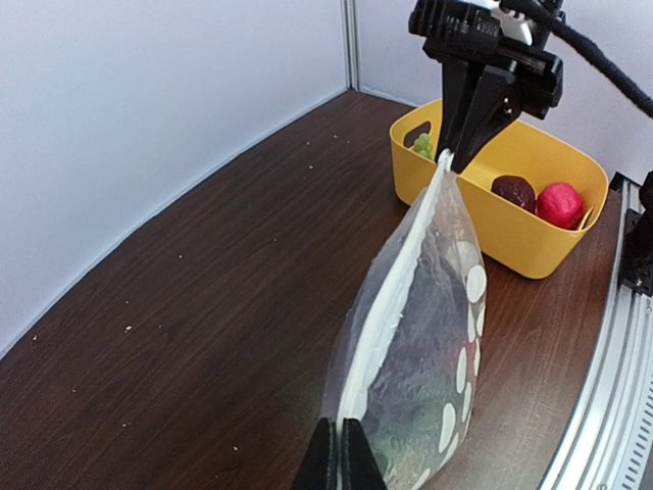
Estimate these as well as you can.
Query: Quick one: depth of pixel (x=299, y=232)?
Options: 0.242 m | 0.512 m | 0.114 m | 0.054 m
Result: 0.512 m
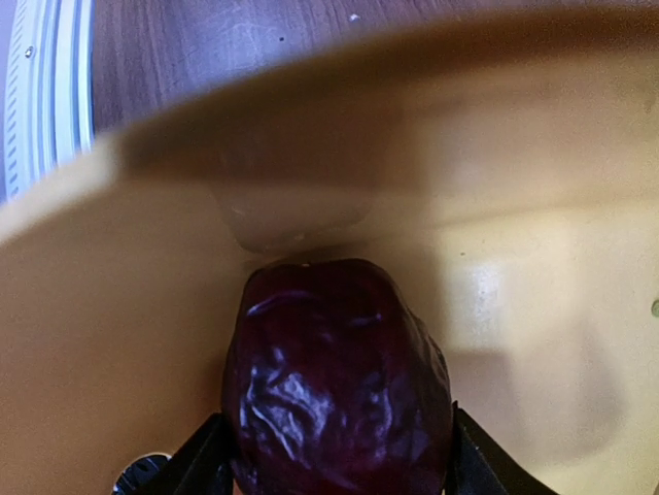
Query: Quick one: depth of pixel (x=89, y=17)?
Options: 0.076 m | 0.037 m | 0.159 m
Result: 0.159 m
